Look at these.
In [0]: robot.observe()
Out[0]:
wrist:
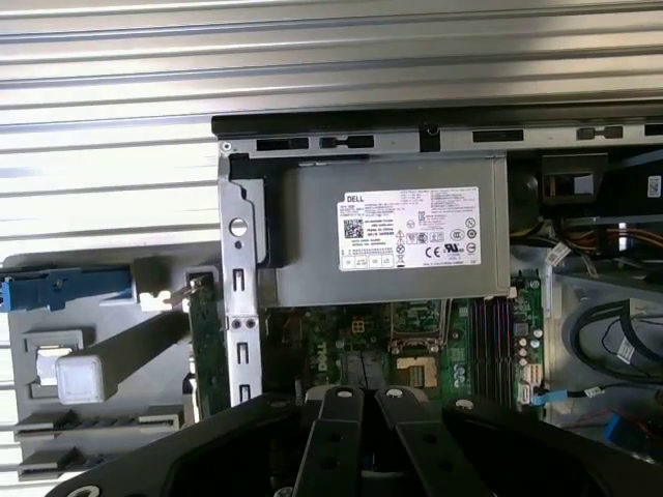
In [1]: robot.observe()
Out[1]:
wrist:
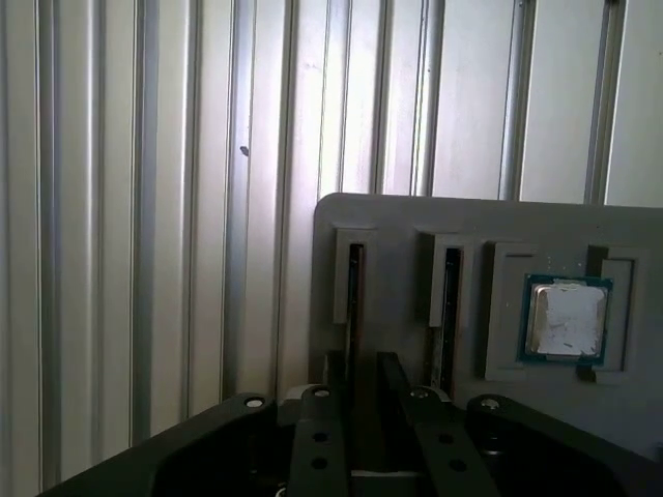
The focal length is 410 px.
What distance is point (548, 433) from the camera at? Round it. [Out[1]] 9 cm
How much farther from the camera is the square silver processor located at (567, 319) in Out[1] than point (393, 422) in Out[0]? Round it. 6 cm
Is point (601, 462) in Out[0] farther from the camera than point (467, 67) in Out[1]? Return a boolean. False
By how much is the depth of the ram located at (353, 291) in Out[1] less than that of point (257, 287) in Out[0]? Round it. 4 cm
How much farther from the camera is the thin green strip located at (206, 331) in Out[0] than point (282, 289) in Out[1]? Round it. 14 cm
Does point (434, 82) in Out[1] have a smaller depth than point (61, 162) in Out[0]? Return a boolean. True
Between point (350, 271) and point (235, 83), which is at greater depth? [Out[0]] Point (235, 83)
